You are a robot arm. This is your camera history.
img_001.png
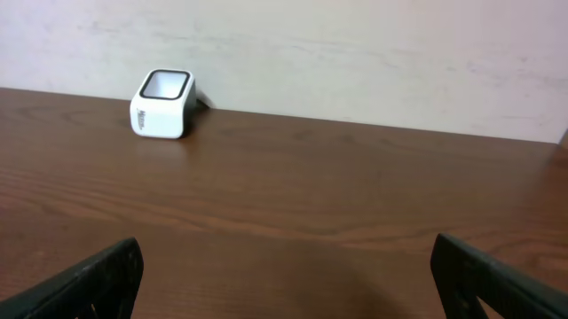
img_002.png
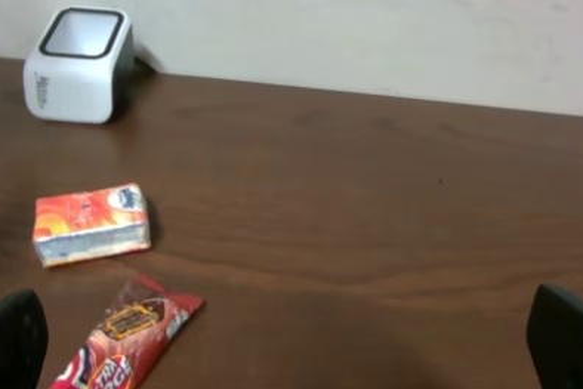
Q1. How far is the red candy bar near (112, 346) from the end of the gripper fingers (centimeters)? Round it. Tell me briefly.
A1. Distance is 18 cm.

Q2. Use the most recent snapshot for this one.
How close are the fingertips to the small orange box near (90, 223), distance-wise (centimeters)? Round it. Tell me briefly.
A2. Around 26 cm to the small orange box near (90, 223).

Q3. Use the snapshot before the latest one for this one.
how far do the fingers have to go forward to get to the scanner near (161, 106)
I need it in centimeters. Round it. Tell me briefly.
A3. The scanner near (161, 106) is 38 cm ahead.

